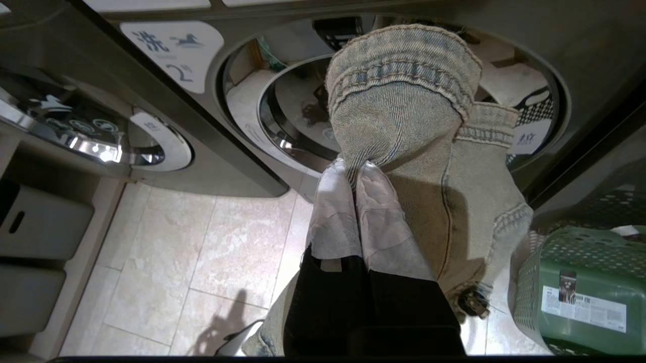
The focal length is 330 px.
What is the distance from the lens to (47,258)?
1241mm

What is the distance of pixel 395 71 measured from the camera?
0.14 meters

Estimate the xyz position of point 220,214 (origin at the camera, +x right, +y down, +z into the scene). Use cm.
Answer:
(-40.5, 12.4, 127.1)

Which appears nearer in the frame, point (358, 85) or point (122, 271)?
point (358, 85)

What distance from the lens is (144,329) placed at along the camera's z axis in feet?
3.94

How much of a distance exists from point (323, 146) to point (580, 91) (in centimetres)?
42.7

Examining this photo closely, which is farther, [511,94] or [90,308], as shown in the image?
[90,308]

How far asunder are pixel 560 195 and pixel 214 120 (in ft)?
2.59

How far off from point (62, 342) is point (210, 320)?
0.65 metres

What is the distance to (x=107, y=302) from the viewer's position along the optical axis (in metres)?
1.28

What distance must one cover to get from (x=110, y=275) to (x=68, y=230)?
24.2 centimetres

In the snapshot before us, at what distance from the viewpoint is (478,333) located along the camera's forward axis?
3.010 feet

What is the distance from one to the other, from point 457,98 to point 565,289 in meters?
1.02

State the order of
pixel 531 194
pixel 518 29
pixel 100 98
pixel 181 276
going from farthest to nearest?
pixel 181 276, pixel 531 194, pixel 100 98, pixel 518 29

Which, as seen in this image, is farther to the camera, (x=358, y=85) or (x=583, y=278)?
(x=583, y=278)

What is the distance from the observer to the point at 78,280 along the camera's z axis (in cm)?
130.1

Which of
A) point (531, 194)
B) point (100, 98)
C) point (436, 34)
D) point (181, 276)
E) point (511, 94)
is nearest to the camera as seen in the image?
point (436, 34)

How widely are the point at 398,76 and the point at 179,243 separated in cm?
131.7

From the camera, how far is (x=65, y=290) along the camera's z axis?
1.29 metres

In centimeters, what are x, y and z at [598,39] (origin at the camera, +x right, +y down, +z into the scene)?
(26.3, -13.7, 31.0)

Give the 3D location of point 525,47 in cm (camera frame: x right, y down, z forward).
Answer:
(20.5, -13.9, 33.2)

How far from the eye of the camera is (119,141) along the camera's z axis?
0.87 metres

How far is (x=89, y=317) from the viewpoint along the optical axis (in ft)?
4.18
